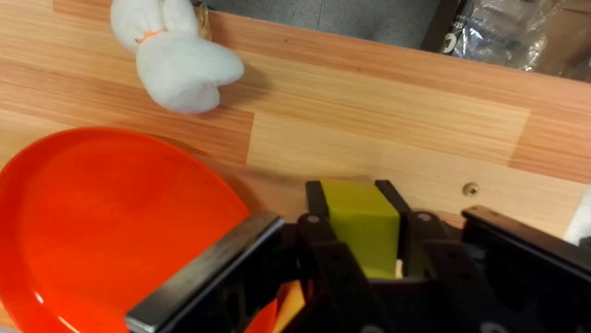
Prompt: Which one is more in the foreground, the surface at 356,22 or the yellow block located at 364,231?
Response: the yellow block located at 364,231

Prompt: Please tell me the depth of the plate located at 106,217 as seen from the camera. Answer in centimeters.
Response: 21.4 centimeters

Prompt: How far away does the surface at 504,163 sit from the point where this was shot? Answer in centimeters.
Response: 17.6 centimeters

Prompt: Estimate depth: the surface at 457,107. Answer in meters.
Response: 0.172 meters

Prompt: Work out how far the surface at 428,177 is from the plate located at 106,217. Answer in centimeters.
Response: 19.5 centimeters

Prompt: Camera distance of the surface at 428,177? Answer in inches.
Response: 7.2 inches

